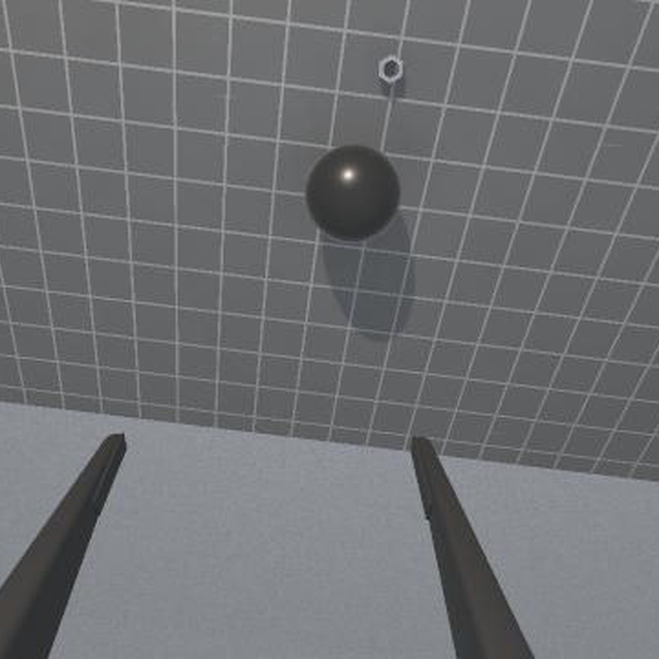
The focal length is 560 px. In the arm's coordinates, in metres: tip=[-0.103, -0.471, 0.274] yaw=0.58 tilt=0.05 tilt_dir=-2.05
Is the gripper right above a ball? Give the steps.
Ball: pixel (352, 193)
Going straight down, the gripper lands at: (305, 198)
Offset right in the picture: about 0.026 m
Offset up in the picture: about 0.010 m
Picture right, in the arm's axes = (cos(yaw), sin(yaw)) = (cos(0.58), sin(0.58)) = (0.836, 0.548)
Picture up, in the arm's axes = (-sin(yaw), cos(yaw)) = (-0.548, 0.836)
Move = offset right * picture right + offset up * picture up = 0.026 * (0.836, 0.548) + 0.010 * (-0.548, 0.836) = (0.016, 0.023) m
Goal = tip + move = (-0.103, -0.471) + (0.016, 0.023) = (-0.087, -0.448) m
Length of the move = sqrt(0.016^2 + 0.023^2) = 0.028 m
Lined up (within 0.02 m)? 0.028 >= 0.02, so no
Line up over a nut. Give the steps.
Nut: pixel (398, 72)
Going straight down, the gripper lands at: (305, 198)
Offset right in the picture: about 0.050 m
Offset up in the picture: about 0.064 m
Picture right, in the arm's axes = (cos(yaw), sin(yaw)) = (cos(0.58), sin(0.58)) = (0.836, 0.548)
Picture up, in the arm's axes = (-sin(yaw), cos(yaw)) = (-0.548, 0.836)
Move = offset right * picture right + offset up * picture up = 0.050 * (0.836, 0.548) + 0.064 * (-0.548, 0.836) = (0.007, 0.081) m
Goal = tip + move = (-0.103, -0.471) + (0.007, 0.081) = (-0.096, -0.390) m
Length of the move = sqrt(0.007^2 + 0.081^2) = 0.081 m
Lined up before moving (within 0.02 m)? 0.081 >= 0.02, so no
